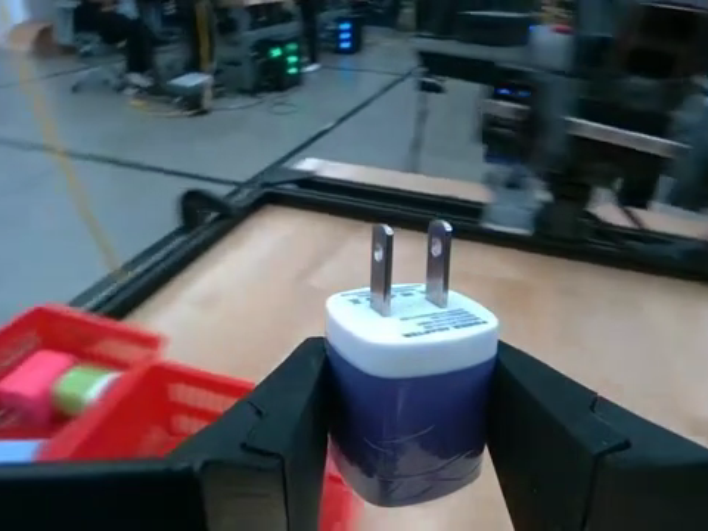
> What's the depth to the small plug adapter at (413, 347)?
3.2 in
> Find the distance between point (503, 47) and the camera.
34.3 in
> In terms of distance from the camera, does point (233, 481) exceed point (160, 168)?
No
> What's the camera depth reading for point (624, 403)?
13.7 in
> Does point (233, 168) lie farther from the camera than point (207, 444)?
Yes
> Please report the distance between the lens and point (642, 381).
14.5 in
